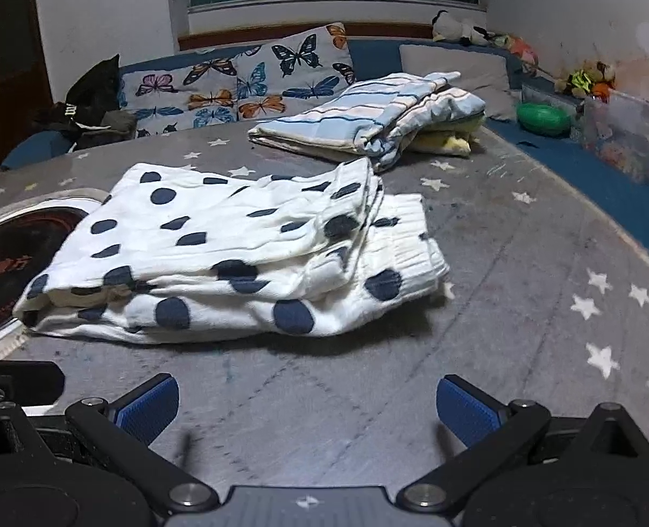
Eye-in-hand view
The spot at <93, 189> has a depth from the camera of 40.5 centimetres.
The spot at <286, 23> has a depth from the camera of 214.3 centimetres.
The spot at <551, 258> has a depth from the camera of 26.7 centimetres.
